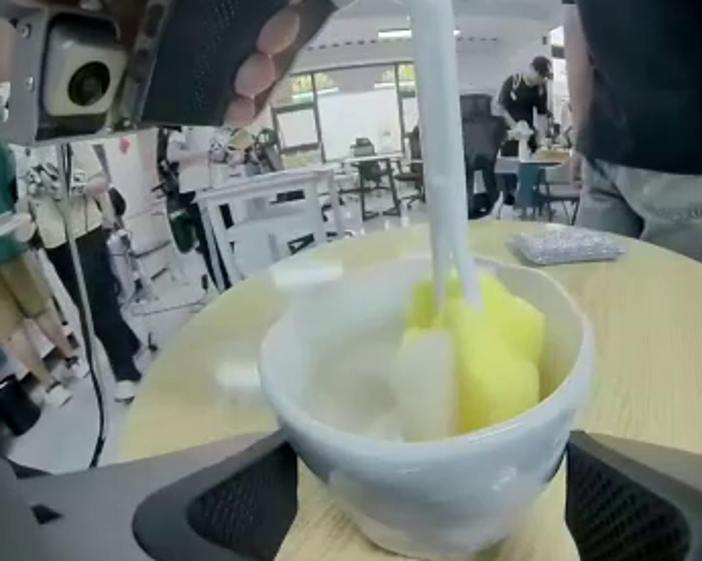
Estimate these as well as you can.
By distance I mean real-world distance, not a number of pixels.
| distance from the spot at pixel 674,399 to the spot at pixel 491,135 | 212.8 cm |
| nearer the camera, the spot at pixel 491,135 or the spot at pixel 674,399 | The spot at pixel 674,399 |
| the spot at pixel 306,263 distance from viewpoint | 43.7 cm |
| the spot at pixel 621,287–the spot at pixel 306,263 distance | 38.4 cm |
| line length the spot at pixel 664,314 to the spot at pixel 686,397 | 10.1 cm |
